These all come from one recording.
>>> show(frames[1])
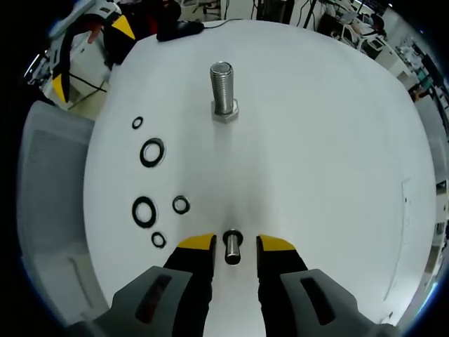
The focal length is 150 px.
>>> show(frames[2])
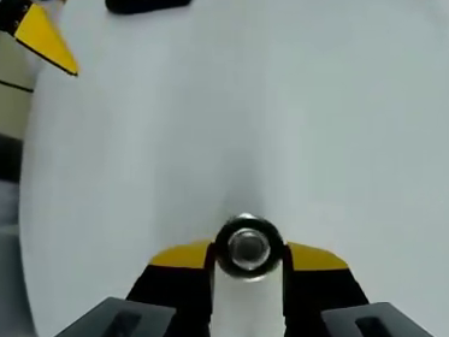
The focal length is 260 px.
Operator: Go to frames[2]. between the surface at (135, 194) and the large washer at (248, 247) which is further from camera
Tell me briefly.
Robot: The surface at (135, 194) is further away.
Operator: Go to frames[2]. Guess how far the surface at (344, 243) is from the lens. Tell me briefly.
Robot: Around 18.7 cm.
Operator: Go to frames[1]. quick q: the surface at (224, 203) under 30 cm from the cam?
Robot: yes
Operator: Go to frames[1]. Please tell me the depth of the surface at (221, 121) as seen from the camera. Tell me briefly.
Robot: Maybe 15.9 cm.
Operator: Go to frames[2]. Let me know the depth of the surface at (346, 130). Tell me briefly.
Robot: Maybe 20.4 cm.
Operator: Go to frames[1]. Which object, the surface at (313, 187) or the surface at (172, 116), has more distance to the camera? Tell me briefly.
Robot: The surface at (172, 116) is the farther one.
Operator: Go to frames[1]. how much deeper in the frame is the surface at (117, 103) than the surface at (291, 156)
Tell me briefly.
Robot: Close to 2.7 cm.
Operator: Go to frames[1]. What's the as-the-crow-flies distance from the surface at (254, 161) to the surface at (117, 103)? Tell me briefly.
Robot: roughly 24.1 cm
